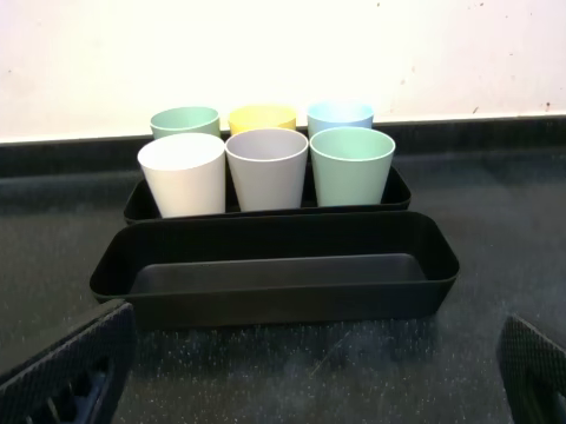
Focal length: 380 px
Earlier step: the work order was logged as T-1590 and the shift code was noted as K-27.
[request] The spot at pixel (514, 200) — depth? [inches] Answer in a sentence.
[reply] I'd say 16.7 inches.
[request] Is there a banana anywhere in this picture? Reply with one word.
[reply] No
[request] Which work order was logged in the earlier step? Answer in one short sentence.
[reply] The work order was T-1590.
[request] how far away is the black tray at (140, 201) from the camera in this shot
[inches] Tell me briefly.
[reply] About 15.2 inches from the camera.
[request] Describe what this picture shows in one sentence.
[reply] Six plastic cups in white, grey, green, yellow and blue stand in two rows in a black tray near a white wall, with an empty black tray in front of them on a dark speckled surface.
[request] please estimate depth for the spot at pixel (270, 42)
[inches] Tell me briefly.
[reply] 17.5 inches from the camera.
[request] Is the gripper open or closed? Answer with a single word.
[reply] Open
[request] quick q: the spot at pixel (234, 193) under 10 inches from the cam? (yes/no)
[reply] no
